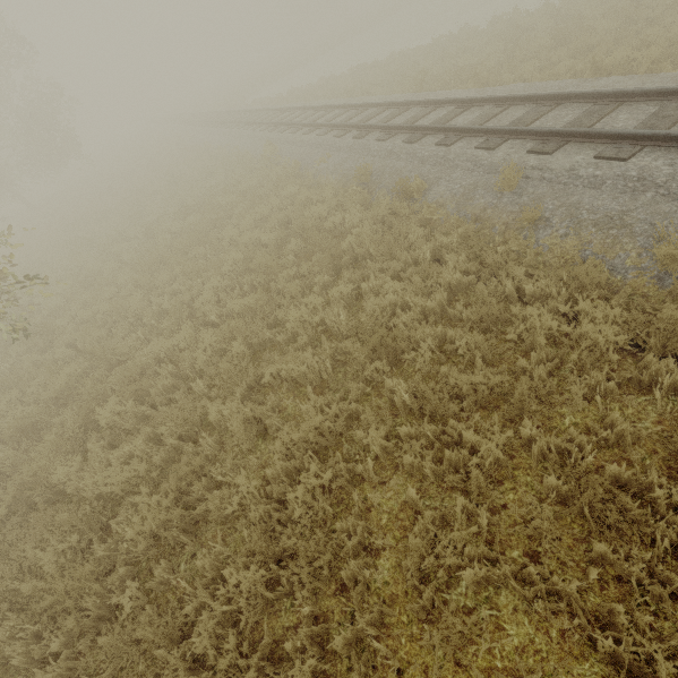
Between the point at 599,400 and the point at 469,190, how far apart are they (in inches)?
184

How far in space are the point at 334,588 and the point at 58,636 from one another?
3.38 metres

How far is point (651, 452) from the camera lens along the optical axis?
3421mm

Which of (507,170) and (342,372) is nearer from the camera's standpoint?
(342,372)

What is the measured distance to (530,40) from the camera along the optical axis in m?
12.1

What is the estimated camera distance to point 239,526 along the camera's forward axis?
430 centimetres

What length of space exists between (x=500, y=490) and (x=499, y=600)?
921mm

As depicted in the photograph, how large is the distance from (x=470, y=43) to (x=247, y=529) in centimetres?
1989

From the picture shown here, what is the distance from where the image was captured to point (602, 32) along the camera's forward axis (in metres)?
10.2

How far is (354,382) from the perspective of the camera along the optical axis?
497 centimetres

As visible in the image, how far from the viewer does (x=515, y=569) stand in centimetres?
311

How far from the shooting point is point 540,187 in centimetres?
605

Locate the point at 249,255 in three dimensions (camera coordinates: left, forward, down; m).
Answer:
(2.18, 8.77, -2.04)

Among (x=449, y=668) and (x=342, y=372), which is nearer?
(x=449, y=668)

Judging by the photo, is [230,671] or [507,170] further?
[507,170]

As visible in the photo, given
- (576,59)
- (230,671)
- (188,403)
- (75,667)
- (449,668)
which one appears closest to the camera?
(449,668)

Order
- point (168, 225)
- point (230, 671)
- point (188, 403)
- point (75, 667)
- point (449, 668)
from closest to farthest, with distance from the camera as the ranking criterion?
point (449, 668), point (230, 671), point (75, 667), point (188, 403), point (168, 225)

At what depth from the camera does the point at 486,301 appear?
5142mm

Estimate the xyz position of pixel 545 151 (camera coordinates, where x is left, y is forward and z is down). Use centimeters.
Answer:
(-367, 640, -336)

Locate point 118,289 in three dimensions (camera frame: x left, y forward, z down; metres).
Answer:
(6.47, 10.58, -1.47)

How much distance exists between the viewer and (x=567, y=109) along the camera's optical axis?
7.36 m
